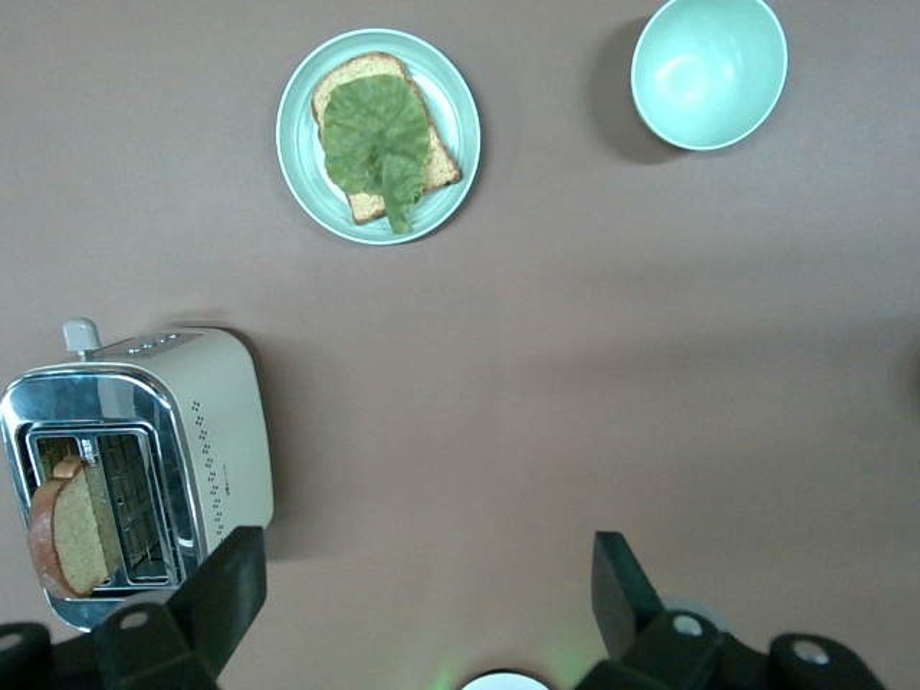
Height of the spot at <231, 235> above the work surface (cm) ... 0.0
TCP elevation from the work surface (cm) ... 44.5
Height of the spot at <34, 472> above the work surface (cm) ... 18.0
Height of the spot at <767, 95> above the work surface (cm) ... 4.4
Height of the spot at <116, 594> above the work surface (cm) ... 17.3
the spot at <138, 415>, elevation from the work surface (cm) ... 18.0
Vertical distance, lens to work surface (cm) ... 59.0
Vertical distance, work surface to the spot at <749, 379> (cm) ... 0.0
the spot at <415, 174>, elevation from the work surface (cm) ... 3.9
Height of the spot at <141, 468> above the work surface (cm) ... 15.7
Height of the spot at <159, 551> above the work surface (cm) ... 16.4
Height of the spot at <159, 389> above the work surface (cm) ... 17.4
